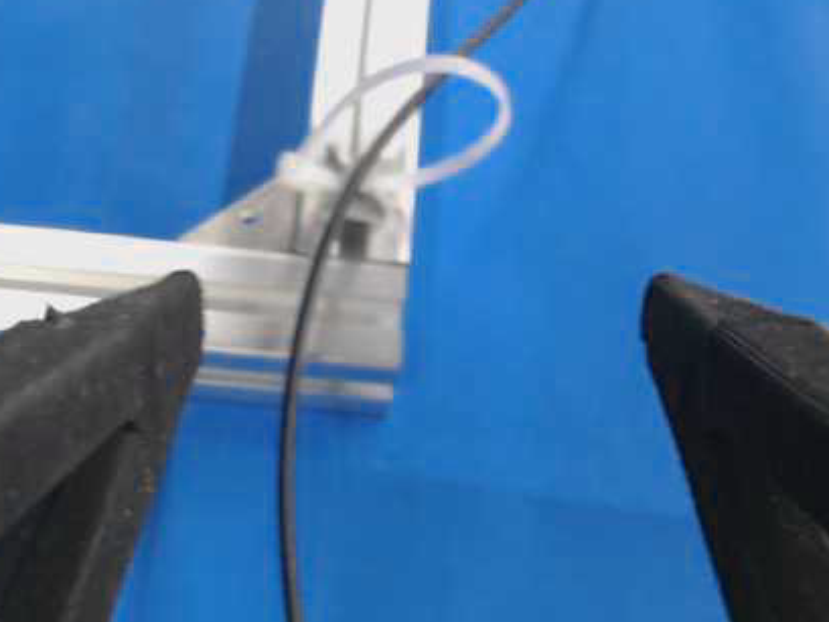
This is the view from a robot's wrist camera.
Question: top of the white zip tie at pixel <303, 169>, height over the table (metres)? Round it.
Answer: 0.04

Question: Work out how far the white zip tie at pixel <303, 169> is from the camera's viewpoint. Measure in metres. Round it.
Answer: 0.32

